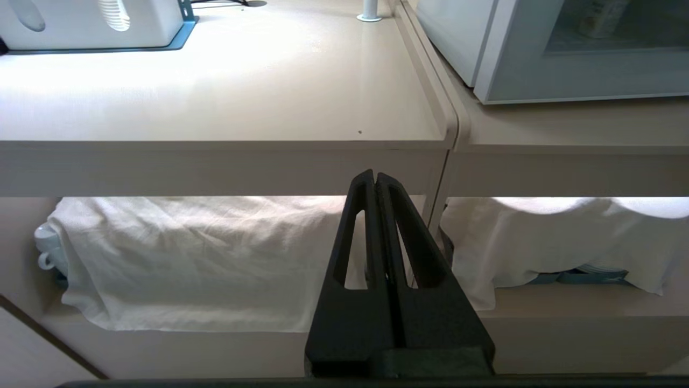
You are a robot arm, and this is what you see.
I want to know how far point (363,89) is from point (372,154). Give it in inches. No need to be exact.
6 inches

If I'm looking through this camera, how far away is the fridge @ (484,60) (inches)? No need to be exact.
19 inches

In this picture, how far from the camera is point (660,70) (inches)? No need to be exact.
19 inches

